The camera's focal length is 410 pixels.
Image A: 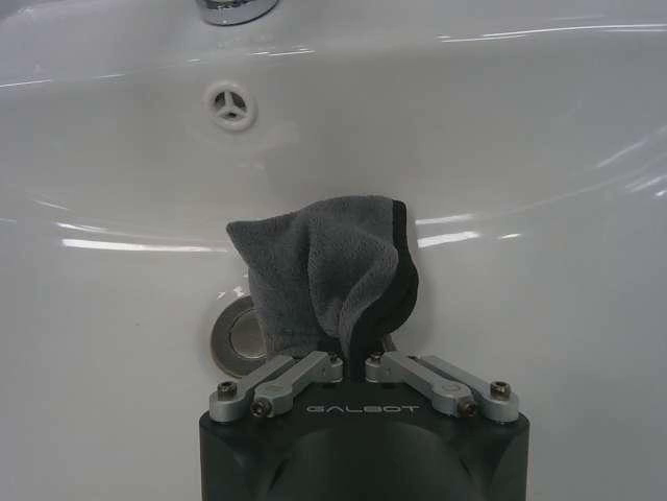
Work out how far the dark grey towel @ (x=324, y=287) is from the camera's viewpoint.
Around 18.6 cm
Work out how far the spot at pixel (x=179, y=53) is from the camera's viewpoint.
Around 21.2 cm
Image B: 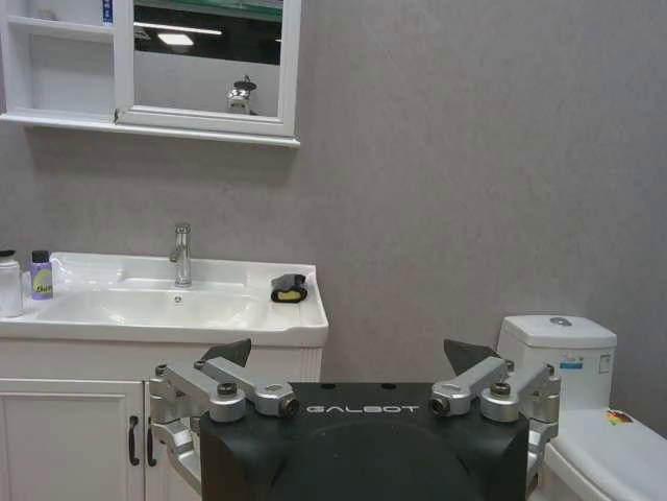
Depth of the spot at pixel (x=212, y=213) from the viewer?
Around 125.0 cm
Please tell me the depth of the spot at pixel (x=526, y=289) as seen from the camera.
Around 138.8 cm
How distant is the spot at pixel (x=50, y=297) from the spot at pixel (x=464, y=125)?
Around 126.2 cm
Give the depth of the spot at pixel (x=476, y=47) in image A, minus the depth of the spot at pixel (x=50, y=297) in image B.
-83.0 cm
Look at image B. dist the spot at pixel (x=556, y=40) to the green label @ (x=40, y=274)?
Around 159.4 cm
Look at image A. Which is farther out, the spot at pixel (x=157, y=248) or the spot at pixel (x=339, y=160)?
The spot at pixel (x=157, y=248)
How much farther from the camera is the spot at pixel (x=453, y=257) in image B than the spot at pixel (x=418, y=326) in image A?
111.8 cm
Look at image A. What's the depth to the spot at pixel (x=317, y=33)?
Around 20.0 cm
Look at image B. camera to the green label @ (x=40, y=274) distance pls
Around 99.6 cm
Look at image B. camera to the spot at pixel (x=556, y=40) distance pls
Around 122.6 cm
